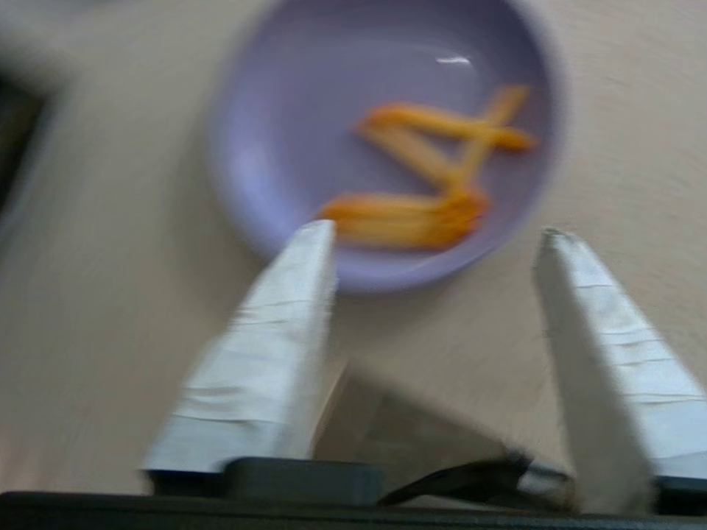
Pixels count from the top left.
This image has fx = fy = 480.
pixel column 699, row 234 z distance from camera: 10.0 inches.
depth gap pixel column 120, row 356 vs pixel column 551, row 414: 2.3 inches.
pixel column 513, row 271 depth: 10.6 inches.
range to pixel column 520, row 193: 10.5 inches.
